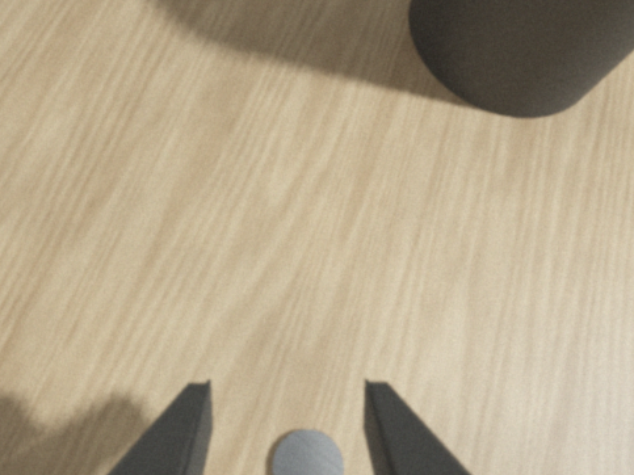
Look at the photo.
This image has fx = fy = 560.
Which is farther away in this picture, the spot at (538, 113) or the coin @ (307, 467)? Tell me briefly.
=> I think the spot at (538, 113).
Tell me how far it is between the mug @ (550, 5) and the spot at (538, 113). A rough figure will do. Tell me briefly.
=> About 5 cm.
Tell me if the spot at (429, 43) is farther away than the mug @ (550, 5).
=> Yep.
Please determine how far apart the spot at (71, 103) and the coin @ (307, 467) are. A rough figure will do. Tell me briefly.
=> About 13 cm apart.
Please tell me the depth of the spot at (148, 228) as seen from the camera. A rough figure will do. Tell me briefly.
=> 16 cm, roughly.
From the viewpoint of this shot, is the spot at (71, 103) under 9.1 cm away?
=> Nope.
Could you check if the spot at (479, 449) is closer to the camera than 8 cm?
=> Nope.
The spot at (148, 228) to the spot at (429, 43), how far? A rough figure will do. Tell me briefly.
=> Somewhere around 11 cm.
